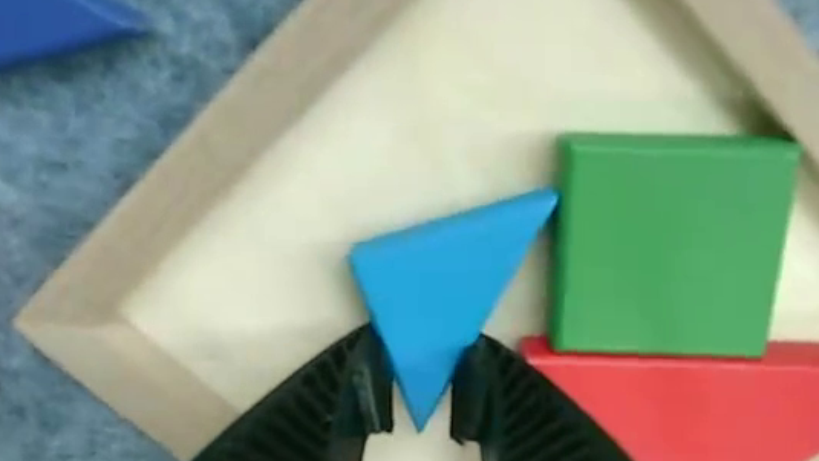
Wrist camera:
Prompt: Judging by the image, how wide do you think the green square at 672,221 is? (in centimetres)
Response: 3.3

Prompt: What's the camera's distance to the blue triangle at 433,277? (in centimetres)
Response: 10.8

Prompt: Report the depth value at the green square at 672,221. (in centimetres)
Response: 10.3

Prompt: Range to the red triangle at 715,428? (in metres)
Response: 0.115

